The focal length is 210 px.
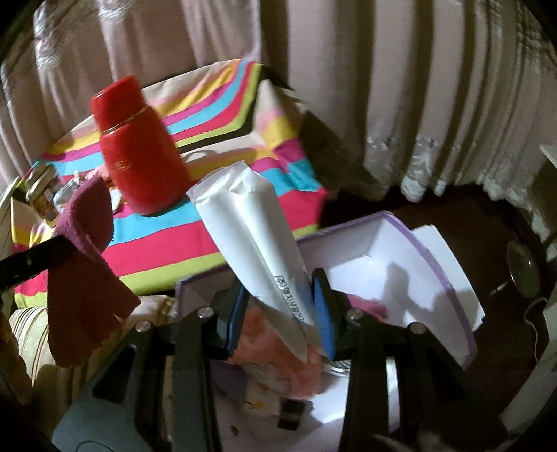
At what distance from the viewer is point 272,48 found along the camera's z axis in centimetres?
48.8

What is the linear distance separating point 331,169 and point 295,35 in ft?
1.715

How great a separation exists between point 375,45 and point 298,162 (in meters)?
0.514

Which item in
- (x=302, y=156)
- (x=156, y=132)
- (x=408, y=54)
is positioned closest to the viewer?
(x=156, y=132)

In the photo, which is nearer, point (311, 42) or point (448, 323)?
point (448, 323)

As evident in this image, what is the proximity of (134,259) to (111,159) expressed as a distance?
0.156 m

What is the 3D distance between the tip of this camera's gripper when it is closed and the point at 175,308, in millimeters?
154

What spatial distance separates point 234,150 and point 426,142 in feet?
2.585

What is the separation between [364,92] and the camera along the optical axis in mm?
594

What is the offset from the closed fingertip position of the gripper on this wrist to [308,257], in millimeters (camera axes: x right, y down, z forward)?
(36, 19, 164)

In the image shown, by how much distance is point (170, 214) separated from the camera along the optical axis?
1.053ft

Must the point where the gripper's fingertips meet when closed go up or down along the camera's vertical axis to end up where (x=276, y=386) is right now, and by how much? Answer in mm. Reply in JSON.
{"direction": "down", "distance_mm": 161}

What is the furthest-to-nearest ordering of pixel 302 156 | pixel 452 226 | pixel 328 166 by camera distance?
pixel 452 226 > pixel 328 166 > pixel 302 156

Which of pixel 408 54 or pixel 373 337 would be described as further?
pixel 408 54

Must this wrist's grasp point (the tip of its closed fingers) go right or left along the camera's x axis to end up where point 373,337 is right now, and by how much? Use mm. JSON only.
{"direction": "right", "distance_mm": 31}

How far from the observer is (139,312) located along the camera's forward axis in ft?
0.605

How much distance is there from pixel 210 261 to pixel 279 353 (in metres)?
0.144

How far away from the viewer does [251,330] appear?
22.4cm

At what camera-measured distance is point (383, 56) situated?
0.468m

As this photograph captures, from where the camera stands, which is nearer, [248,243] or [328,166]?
[248,243]

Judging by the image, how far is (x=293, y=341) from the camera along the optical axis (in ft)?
0.370

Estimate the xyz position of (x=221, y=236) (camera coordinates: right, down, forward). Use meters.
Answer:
(-0.024, 0.008, 0.084)

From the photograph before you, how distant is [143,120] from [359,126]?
2.312 feet

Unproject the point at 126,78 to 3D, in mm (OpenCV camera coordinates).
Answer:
(-218, -196, 193)

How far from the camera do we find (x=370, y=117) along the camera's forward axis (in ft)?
2.177

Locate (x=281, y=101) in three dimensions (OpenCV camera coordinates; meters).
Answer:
(0.000, -0.215, 0.358)

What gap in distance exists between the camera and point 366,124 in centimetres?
69.7
